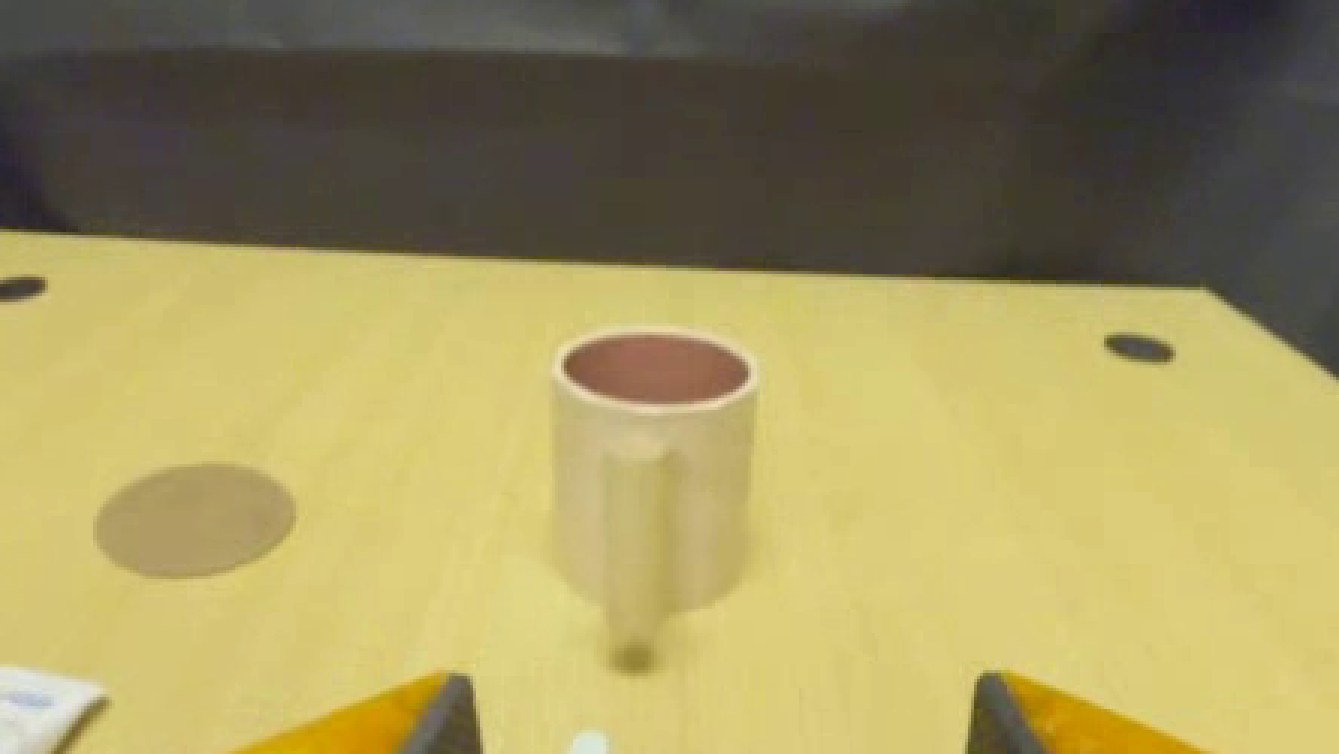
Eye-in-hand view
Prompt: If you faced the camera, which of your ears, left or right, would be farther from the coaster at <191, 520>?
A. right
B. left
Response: B.

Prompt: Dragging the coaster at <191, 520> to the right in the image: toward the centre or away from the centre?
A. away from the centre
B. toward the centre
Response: B.

